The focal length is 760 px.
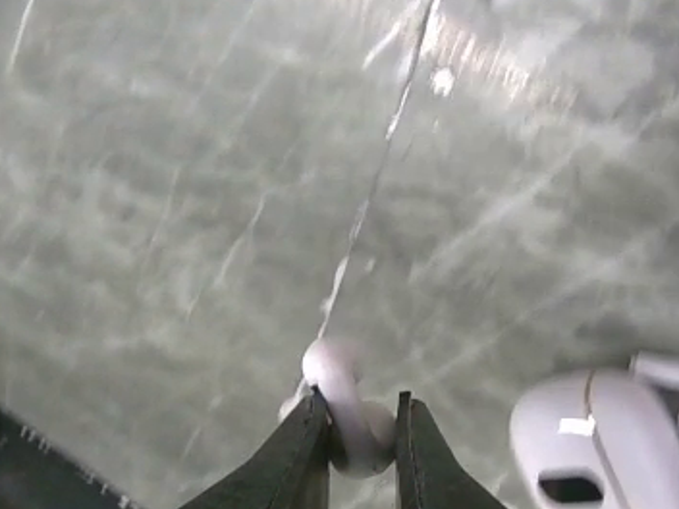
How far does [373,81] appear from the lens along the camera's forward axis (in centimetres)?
21.0

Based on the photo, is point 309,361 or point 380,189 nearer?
point 309,361

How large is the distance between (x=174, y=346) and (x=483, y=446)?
0.419ft

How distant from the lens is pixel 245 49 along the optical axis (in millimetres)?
227

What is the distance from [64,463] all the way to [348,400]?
0.283 m

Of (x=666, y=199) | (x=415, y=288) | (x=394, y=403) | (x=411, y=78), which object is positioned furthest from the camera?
(x=394, y=403)

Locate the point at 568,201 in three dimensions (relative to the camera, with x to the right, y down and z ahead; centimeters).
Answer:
(5.9, -1.4, 19.4)

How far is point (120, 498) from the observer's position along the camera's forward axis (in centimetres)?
36.7

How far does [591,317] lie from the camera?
0.204 m

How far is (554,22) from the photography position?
0.179m

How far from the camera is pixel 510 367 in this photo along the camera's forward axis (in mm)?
223

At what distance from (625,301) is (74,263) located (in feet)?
0.698

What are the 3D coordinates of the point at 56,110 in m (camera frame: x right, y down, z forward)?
(-0.099, -0.050, 0.278)

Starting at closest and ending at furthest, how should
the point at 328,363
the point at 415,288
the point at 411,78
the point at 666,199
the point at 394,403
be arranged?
the point at 328,363 → the point at 666,199 → the point at 411,78 → the point at 415,288 → the point at 394,403

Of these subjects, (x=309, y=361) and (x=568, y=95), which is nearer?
(x=309, y=361)

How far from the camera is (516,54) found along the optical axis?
18.7 cm

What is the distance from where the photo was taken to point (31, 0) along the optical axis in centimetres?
26.2

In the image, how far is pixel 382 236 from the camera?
228 mm

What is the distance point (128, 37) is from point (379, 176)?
93mm

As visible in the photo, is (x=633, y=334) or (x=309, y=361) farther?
(x=633, y=334)

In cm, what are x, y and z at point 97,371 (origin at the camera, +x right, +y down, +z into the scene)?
(-10.4, 5.1, 33.2)

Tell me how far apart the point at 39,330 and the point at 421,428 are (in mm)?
264

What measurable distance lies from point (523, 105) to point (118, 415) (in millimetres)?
234
